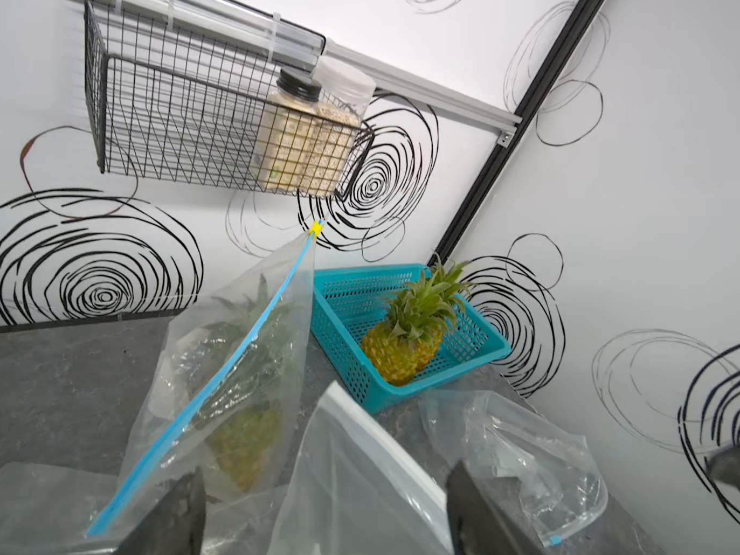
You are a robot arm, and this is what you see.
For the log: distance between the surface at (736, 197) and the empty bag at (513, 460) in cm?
Roughly 50.2 centimetres.
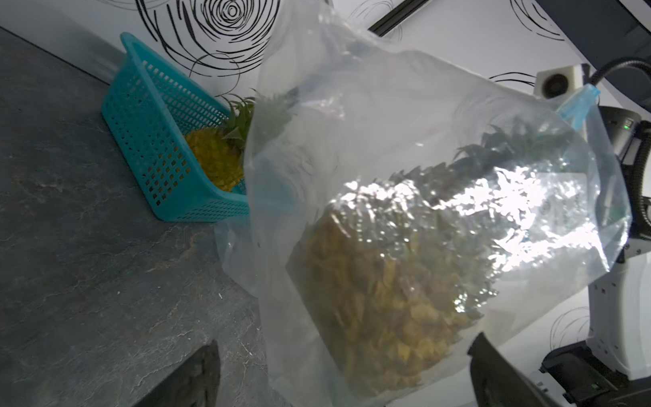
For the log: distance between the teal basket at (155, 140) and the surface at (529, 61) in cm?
Roughly 92.5 centimetres.
